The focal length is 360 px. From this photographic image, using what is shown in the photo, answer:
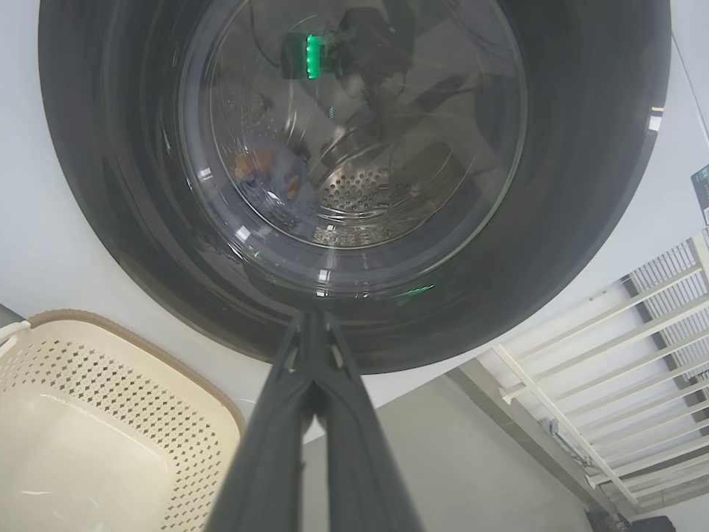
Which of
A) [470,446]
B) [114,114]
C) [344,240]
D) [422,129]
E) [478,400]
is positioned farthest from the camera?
[478,400]

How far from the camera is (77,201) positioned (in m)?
0.305

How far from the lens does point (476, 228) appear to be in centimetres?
35.7

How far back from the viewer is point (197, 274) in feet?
1.166

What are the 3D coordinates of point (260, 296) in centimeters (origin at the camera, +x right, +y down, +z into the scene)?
(-10.1, 3.3, 38.0)

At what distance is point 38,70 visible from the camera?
0.900ft

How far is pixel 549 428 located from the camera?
1.704 metres

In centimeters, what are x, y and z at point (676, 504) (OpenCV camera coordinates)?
(149.5, 110.4, 165.4)

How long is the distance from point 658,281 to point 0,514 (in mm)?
1759

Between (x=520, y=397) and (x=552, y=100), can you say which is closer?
(x=552, y=100)

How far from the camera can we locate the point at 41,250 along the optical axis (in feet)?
1.191

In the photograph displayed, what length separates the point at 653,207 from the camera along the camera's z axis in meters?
0.353

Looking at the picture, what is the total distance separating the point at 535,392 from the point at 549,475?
468mm

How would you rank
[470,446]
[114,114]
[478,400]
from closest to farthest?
[114,114]
[470,446]
[478,400]

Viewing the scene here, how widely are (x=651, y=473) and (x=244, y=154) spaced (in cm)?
234.2

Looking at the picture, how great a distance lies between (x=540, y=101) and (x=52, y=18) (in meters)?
0.364

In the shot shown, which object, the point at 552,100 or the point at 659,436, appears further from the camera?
the point at 659,436

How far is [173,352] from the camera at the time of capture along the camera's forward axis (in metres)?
0.444

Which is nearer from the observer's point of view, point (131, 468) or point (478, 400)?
point (131, 468)

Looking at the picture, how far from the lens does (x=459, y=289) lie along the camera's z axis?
0.374 metres

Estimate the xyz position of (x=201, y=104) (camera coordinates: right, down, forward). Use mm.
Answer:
(-135, -143, 313)

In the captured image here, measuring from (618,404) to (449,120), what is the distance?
6.100 feet

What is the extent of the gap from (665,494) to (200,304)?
2369 mm
